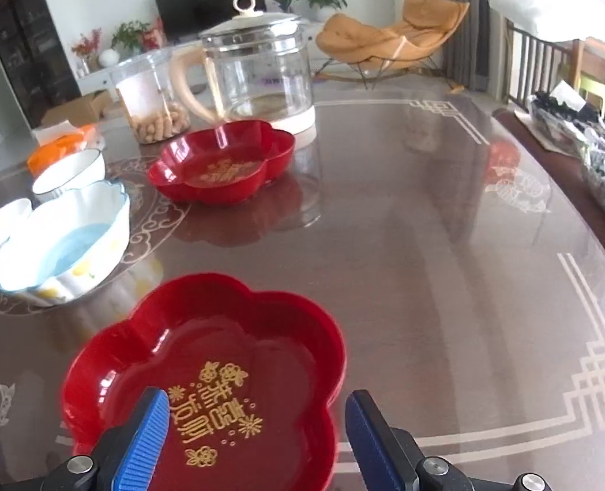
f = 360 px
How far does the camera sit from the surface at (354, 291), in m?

0.279 metres.

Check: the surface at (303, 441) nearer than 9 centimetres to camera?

No.

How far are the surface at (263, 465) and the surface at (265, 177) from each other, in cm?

28.7 centimetres.

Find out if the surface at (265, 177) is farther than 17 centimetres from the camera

Yes.

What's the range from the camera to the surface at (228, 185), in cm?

34.5 centimetres.

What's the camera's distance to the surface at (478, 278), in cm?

28.0 centimetres.

